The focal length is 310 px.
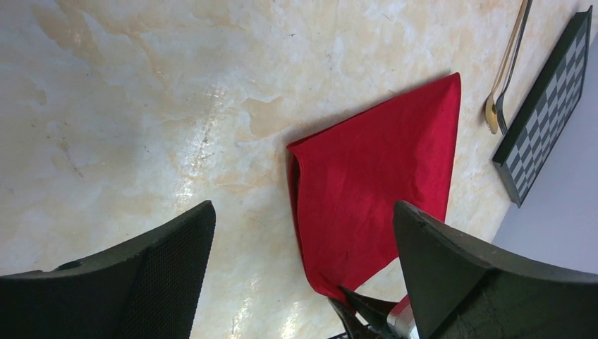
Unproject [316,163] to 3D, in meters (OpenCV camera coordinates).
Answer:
(0.010, -0.005, 0.245)

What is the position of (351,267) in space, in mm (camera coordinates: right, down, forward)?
(56, 114, 356)

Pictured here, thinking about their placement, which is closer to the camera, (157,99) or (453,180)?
(157,99)

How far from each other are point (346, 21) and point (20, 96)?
198 millimetres

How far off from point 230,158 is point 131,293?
0.445 ft

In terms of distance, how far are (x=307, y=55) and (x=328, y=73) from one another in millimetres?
25

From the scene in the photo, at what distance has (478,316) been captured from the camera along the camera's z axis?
76mm

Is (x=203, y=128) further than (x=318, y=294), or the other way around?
(x=318, y=294)

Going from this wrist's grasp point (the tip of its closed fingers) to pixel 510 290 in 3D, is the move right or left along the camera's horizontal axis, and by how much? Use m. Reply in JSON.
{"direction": "right", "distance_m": 0.044}

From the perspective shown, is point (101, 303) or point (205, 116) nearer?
point (101, 303)

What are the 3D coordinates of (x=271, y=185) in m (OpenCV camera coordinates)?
(-0.026, 0.012, 0.238)

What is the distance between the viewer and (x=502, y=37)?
0.40 m

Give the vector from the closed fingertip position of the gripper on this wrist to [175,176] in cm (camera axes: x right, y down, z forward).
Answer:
(-7.9, -1.5, 3.7)

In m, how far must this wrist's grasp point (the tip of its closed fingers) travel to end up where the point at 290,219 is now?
0.12

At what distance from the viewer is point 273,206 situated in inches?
9.76

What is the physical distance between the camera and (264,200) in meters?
0.24

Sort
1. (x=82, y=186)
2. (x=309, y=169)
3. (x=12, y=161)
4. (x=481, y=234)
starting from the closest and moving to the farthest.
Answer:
(x=12, y=161) < (x=82, y=186) < (x=309, y=169) < (x=481, y=234)

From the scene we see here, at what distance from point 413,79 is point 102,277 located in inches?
12.13

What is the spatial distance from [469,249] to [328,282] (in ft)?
0.88

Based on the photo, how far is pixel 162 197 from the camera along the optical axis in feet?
0.61

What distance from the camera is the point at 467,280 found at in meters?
0.08

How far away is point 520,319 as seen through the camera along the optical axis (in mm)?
62

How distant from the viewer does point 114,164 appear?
162mm

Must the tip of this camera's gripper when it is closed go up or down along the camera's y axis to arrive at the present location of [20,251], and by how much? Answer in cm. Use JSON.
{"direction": "down", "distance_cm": 2.1}

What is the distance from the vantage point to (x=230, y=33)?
0.578 feet

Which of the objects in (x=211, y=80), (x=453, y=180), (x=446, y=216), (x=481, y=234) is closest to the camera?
(x=211, y=80)

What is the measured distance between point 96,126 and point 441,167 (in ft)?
1.21
